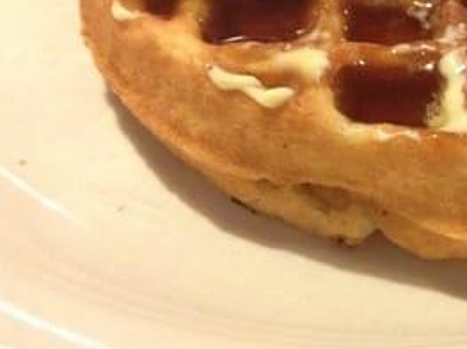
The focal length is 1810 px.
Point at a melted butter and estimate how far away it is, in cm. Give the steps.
Location: (249, 87)
Edges: (208, 73), (286, 100)
Apparent span = √((286 − 208)² + (100 − 73)²) = 83 px
Physical span ≈ 1.7 cm
Distance from the camera = focal length × physical span ÷ apparent span = 1810 × 1.7 ÷ 83 = 37.1 cm
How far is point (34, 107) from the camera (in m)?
0.41
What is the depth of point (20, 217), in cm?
38.5
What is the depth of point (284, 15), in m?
0.41
